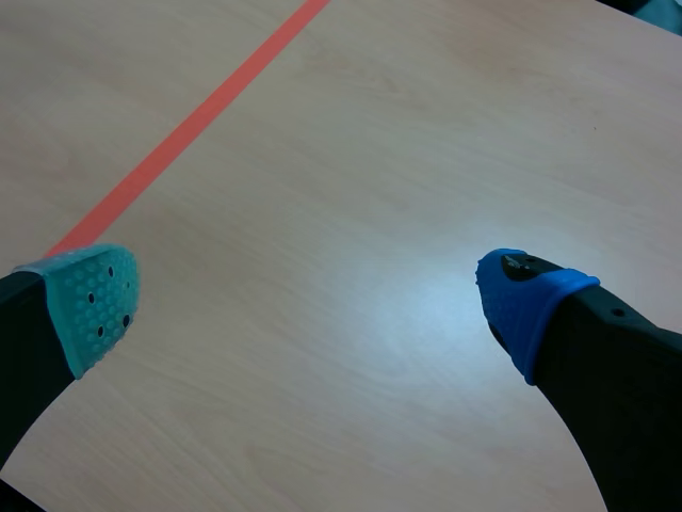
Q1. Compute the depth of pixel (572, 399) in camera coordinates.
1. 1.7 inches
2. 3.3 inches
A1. 2

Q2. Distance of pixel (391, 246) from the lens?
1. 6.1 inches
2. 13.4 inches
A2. 2

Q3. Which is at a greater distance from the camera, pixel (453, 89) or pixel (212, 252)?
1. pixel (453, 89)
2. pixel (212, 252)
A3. 1

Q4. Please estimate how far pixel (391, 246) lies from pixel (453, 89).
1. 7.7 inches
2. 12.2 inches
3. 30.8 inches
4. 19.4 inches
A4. 1

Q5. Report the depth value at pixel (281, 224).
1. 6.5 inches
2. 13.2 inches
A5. 2

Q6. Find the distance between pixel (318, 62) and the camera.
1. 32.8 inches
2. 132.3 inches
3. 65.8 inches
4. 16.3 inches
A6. 4

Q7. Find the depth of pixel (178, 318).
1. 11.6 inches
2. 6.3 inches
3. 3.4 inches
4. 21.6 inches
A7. 1

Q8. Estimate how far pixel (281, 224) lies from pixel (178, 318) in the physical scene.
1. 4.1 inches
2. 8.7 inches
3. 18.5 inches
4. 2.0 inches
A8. 1

